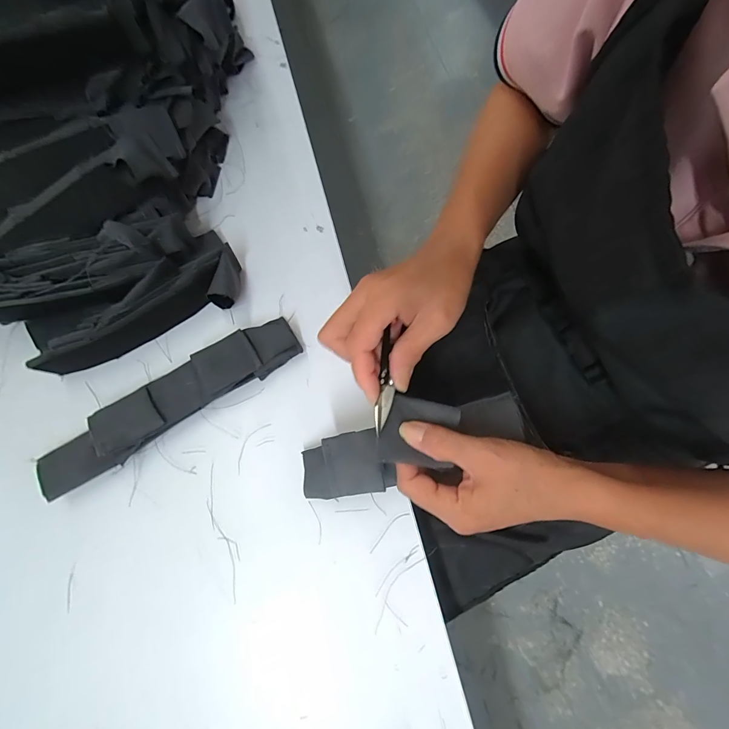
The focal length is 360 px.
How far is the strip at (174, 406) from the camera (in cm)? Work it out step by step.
Edge pixels: (39, 480), (292, 328)
Actual size: about 26.9 cm
Apparent size = sqrt((292 - 39)^2 + (480 - 328)^2) = 295 px
Depth = focal length * actual size / apparent size = 360 * 26.9 / 295 = 32.8 cm
